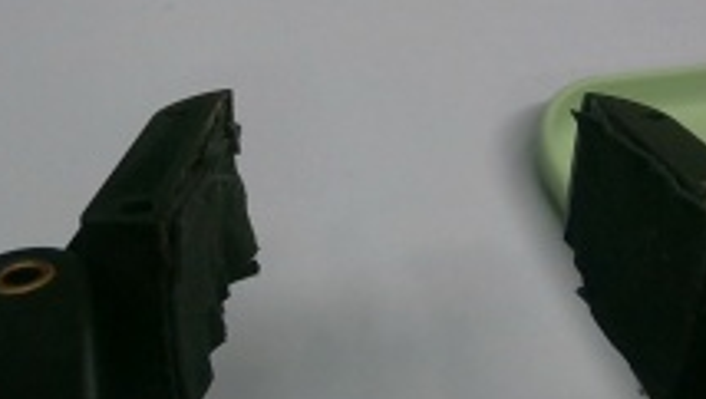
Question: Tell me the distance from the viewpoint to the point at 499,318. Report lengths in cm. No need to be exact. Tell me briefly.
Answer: I'd estimate 19 cm.

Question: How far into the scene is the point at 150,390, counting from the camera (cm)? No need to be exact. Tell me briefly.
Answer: It's 8 cm away.

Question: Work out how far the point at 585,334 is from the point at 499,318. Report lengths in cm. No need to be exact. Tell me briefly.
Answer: Around 2 cm, point to point.

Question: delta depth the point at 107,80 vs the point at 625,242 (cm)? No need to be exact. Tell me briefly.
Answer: About 13 cm further away.

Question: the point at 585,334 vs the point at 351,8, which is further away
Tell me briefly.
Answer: Farther: the point at 351,8

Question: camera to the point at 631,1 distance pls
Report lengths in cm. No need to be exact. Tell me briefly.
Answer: The depth is 29 cm.

